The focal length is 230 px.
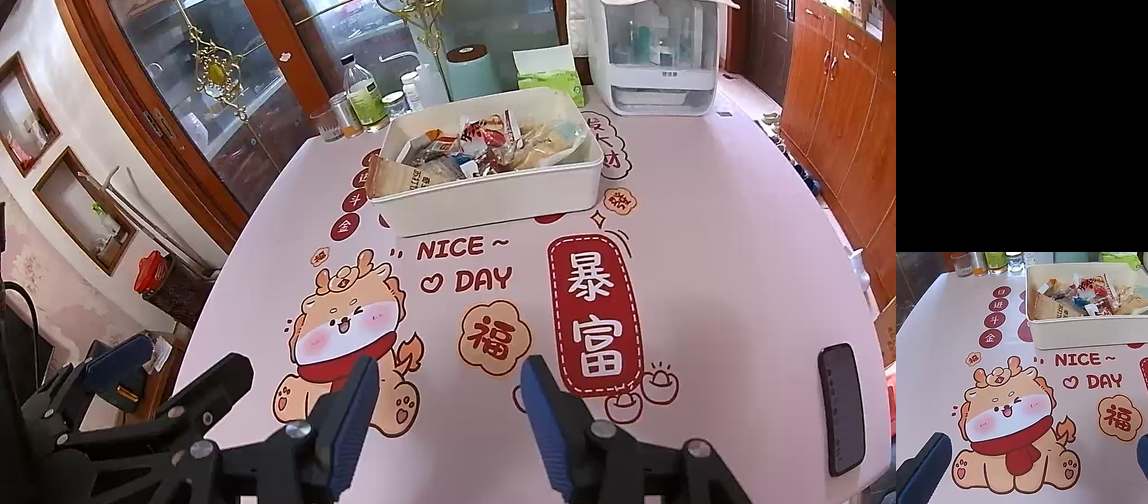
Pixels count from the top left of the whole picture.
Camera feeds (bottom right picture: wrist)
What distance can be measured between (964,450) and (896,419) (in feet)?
0.568

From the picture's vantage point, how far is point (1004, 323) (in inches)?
21.09

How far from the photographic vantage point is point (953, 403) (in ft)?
1.368

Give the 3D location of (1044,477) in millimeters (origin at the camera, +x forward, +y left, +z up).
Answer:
(316, -31, -150)

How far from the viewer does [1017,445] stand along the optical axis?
35.3 centimetres

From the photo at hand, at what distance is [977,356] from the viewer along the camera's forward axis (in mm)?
483

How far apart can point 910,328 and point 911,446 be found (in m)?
0.362

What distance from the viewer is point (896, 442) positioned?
380 mm

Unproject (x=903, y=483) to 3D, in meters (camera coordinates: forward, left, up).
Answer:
(0.072, 0.047, -0.040)

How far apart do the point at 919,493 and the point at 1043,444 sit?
287 millimetres

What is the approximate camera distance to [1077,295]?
49.6cm

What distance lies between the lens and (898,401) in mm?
438

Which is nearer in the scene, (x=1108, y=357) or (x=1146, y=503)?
(x=1146, y=503)

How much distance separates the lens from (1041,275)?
1.830 feet

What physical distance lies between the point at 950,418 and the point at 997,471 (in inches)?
5.36

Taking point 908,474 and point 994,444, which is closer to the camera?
point 908,474
